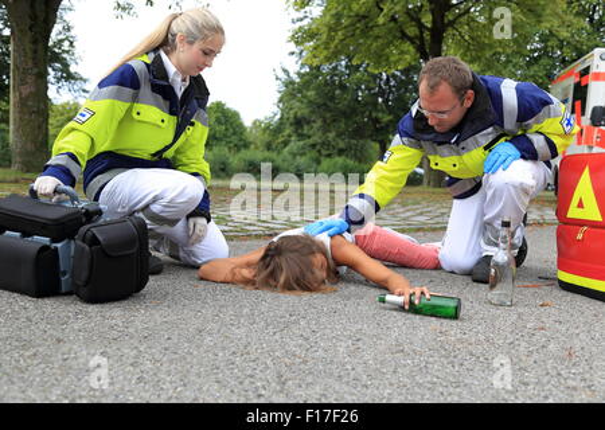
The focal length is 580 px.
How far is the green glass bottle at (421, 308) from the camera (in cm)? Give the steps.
Opposite edges: (378, 299), (460, 308)
Actual span ~ 37.8 cm
Span in the image = sqrt((460 - 378)**2 + (308 - 299)**2) = 82 px
Distance from the camera = focal length * actual span / span in the image = 580 * 37.8 / 82 = 267.4 cm
